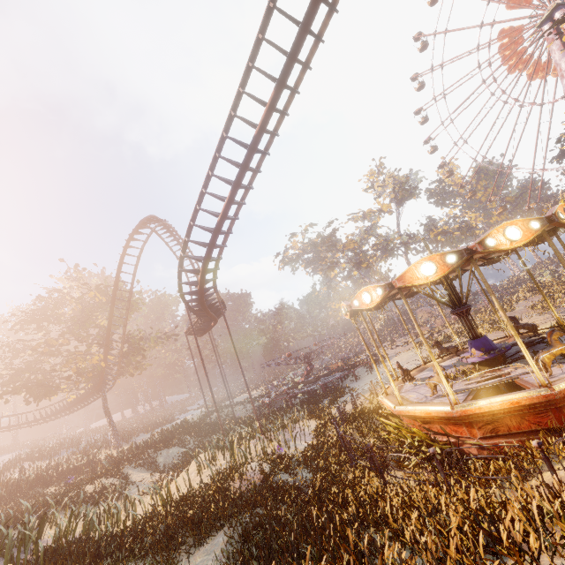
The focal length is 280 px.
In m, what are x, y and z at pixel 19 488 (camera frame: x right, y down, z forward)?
(-17.91, 14.06, 19.27)

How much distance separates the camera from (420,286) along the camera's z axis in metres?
12.6

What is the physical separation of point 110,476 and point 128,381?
58160 millimetres

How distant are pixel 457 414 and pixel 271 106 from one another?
12.0 meters

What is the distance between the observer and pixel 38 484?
20.8 meters

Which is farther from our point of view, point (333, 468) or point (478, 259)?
point (478, 259)

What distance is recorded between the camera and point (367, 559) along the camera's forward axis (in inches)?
143

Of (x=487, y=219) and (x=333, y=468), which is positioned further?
(x=487, y=219)

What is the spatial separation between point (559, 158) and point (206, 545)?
198 ft

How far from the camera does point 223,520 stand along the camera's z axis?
7.64 metres

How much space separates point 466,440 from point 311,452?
6.25m

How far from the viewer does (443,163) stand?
4931 cm

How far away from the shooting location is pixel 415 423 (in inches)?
351

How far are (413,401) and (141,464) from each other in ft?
64.4

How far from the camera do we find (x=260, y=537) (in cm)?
581

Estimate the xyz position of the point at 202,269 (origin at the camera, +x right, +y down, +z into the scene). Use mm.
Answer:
(-4386, -703, 15508)

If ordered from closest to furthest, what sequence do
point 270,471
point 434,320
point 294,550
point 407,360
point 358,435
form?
point 294,550, point 270,471, point 358,435, point 407,360, point 434,320

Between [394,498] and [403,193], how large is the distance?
6167cm

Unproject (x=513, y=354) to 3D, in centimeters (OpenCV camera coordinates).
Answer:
(830, 259, 1016)

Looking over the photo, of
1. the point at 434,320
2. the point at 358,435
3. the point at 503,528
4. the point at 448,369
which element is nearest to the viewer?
the point at 503,528

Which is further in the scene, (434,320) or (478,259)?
(434,320)

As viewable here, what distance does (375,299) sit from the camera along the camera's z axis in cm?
860

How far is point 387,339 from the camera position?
4897cm
